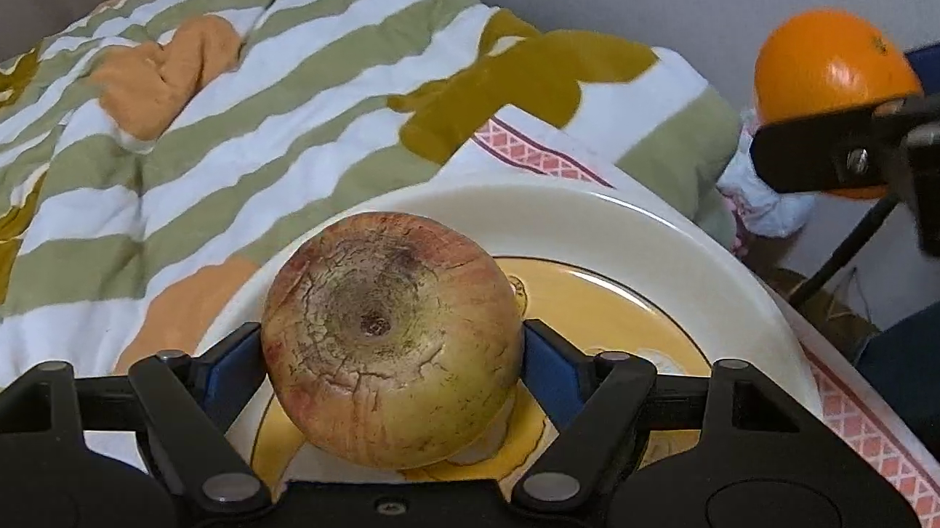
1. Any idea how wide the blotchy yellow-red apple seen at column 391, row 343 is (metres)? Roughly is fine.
0.06 m
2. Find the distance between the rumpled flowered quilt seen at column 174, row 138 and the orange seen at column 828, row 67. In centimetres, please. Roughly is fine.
63 cm
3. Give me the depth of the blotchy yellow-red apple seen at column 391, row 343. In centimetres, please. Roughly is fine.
12 cm
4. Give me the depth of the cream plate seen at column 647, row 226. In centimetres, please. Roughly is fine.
17 cm
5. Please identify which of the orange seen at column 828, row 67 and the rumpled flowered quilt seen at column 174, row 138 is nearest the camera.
the orange
